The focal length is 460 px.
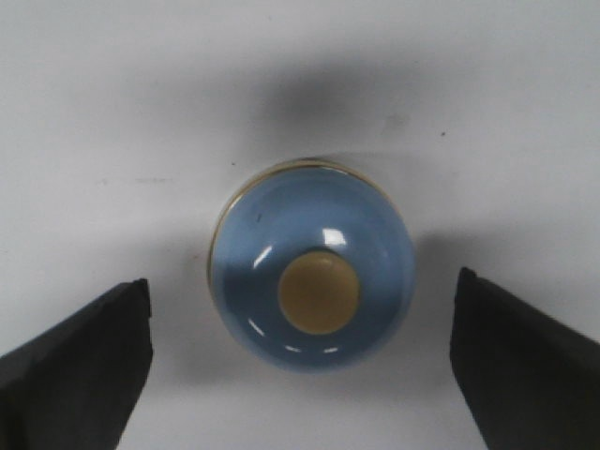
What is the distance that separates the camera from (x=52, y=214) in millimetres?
154

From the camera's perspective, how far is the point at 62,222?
0.505ft

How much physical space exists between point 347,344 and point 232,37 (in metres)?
0.10

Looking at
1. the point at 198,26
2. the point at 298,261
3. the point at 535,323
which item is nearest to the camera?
the point at 535,323

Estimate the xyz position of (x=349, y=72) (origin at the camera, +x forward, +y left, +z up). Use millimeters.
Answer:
(155, -16, 44)

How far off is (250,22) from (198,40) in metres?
0.02

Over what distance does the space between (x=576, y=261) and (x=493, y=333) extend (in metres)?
0.08

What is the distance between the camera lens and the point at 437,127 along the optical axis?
157 millimetres

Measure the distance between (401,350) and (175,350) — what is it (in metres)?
0.08

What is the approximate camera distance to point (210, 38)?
152 millimetres

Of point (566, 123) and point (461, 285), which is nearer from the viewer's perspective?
point (461, 285)

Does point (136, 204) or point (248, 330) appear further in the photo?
point (136, 204)

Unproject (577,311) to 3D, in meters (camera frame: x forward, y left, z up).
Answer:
(0.164, -0.098, -0.038)

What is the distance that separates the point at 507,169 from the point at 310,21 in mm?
84

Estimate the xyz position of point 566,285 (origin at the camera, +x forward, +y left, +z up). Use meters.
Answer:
(0.163, -0.093, -0.029)

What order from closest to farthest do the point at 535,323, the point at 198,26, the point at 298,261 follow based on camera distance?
1. the point at 535,323
2. the point at 298,261
3. the point at 198,26

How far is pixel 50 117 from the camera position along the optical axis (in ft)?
0.50

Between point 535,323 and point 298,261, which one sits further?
point 298,261

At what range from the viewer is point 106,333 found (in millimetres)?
96

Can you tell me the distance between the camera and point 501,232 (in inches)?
6.33

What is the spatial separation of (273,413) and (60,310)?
0.265 ft

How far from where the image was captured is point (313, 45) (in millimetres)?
154

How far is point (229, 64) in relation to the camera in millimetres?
153
